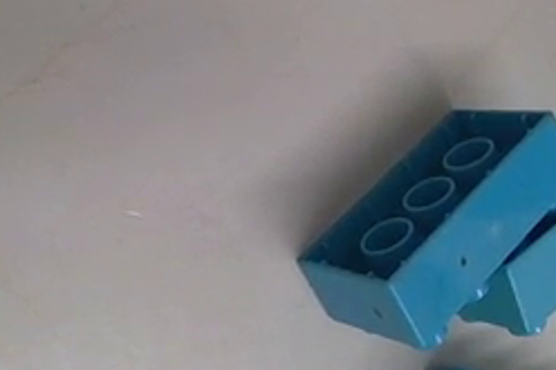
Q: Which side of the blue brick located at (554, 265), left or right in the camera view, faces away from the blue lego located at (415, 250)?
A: right
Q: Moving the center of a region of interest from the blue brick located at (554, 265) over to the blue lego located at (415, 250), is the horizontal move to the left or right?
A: left
